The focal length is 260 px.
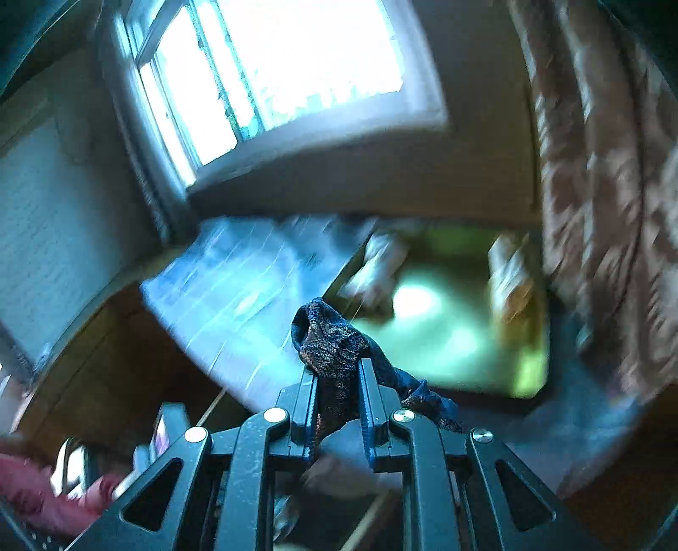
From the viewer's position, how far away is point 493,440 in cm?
6.1

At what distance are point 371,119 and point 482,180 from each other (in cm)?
26.9

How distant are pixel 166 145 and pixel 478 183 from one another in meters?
1.432

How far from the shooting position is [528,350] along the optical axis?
0.781 ft

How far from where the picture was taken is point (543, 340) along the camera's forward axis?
9.24 inches

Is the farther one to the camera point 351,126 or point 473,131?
point 351,126

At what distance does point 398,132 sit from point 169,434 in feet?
1.886

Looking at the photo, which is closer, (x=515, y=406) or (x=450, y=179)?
(x=515, y=406)

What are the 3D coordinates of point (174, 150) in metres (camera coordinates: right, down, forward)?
(-0.881, -0.766, 1.031)

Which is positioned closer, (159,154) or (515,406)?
(515,406)

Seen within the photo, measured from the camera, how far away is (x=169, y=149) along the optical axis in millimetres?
1010

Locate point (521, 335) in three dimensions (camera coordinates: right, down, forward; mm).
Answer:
(217, 49, 256)

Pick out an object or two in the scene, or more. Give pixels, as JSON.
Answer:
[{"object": "window", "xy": [276, 68]}]

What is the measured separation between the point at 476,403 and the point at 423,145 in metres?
0.433

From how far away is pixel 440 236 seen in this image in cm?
42.5

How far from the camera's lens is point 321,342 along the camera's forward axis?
11.4 cm

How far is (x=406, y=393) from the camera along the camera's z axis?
120mm

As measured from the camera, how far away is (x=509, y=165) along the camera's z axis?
34.4cm
